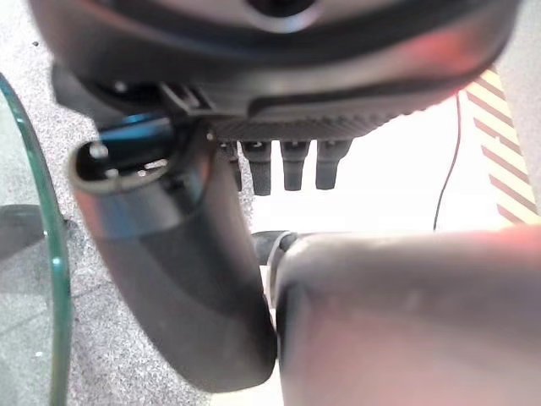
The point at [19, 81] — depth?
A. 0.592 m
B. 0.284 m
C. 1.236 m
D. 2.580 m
A
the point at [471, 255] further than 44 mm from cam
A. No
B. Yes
B
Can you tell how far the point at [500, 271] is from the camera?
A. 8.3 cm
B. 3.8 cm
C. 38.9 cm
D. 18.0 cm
A
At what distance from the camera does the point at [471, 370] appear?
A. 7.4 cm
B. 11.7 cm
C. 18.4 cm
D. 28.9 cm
A
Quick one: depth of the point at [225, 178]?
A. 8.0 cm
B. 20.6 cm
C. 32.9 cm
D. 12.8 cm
A
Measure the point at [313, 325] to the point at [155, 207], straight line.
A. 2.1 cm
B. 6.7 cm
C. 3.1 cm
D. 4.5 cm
B
